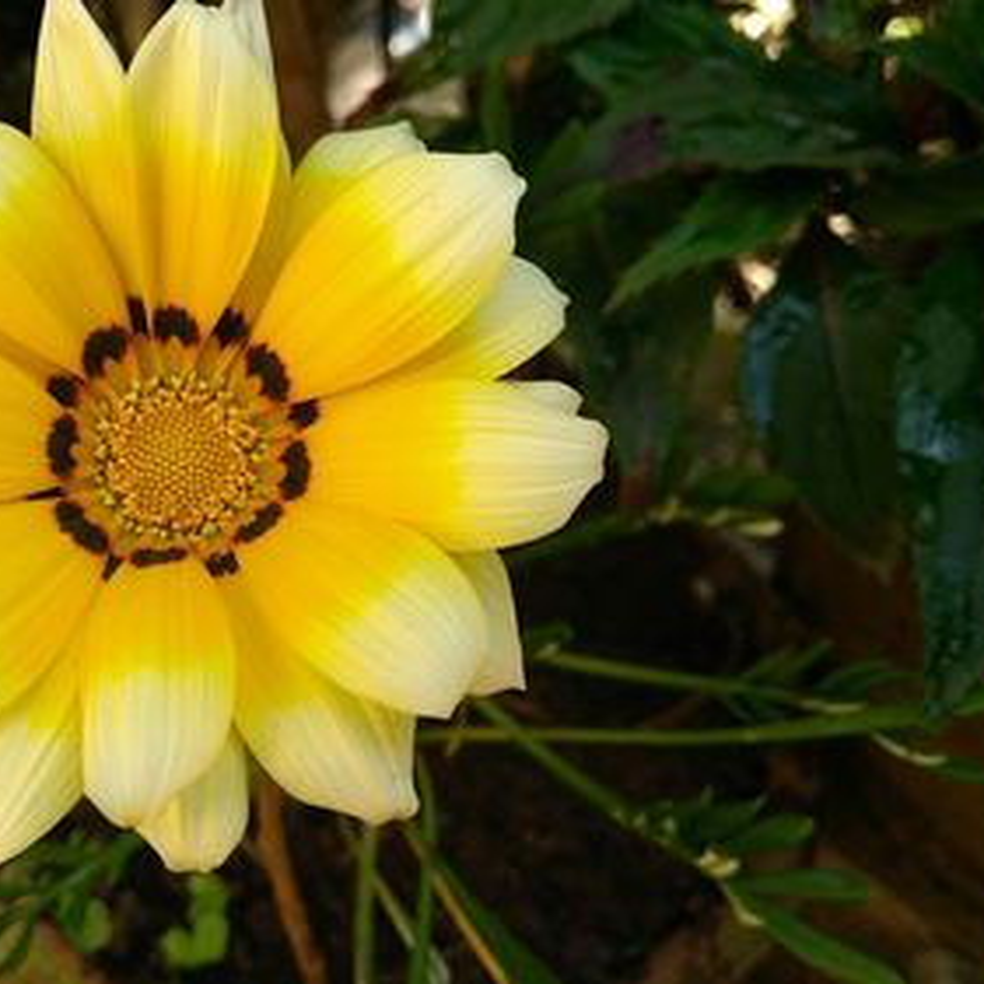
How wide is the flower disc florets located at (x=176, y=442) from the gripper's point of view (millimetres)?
23mm
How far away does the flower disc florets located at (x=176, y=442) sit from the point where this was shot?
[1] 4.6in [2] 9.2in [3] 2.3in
2
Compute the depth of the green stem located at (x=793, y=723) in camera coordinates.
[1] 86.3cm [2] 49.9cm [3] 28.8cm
3
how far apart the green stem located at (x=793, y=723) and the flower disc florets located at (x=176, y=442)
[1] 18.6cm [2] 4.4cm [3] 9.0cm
3
